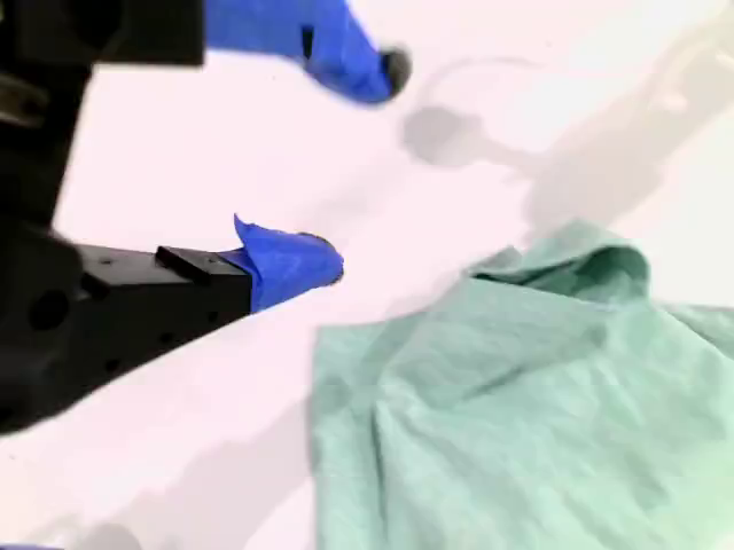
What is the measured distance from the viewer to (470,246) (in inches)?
9.51

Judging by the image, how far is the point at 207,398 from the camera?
0.232m

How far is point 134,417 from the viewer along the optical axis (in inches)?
9.21

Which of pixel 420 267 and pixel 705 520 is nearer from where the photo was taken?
pixel 705 520

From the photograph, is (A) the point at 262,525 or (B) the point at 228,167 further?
(B) the point at 228,167

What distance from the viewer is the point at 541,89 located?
276 millimetres

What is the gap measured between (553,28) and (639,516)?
276 mm

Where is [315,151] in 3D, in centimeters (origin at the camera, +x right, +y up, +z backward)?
(-4.4, 7.2, -28.6)

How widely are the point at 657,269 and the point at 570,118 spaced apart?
101 mm

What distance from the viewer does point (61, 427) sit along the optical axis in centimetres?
23.8

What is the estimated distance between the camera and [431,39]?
1.004 feet

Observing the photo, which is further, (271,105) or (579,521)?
(271,105)

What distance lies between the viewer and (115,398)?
9.46 inches

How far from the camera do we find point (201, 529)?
0.681 ft

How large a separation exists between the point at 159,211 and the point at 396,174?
13.8 cm

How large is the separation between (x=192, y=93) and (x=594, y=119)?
0.803ft

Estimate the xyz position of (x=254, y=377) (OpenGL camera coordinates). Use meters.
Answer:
(-0.065, -0.058, -0.232)

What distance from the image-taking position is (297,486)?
20.8cm

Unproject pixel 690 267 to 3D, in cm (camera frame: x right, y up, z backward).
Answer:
(13.0, -0.1, -21.9)

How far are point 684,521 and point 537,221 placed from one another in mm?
141

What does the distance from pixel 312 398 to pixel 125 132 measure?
228 mm
